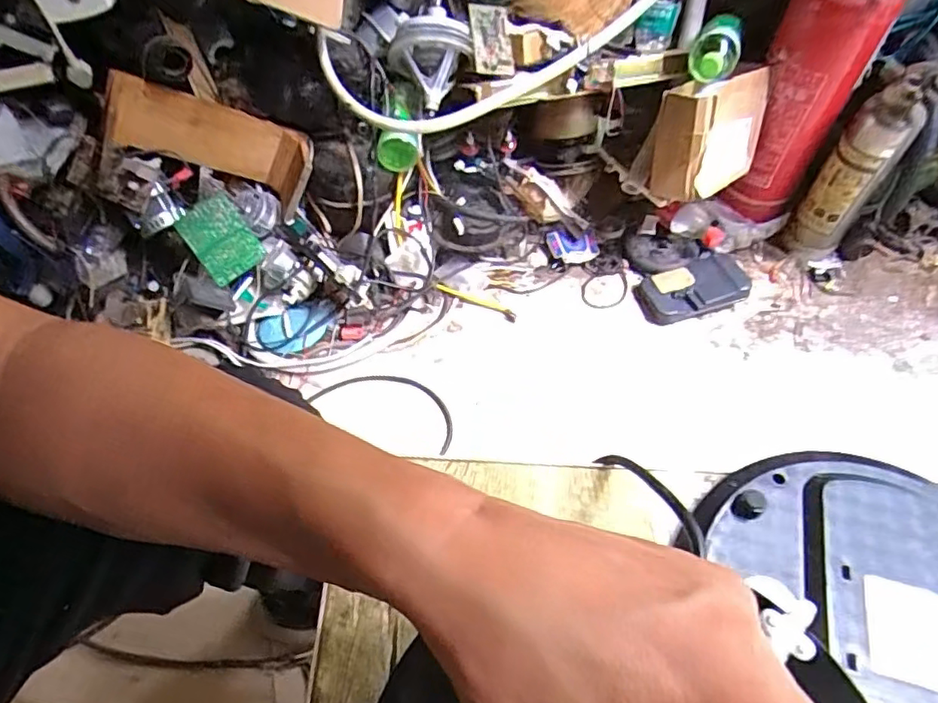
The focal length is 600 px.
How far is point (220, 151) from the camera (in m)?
0.903
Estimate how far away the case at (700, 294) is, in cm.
104.6
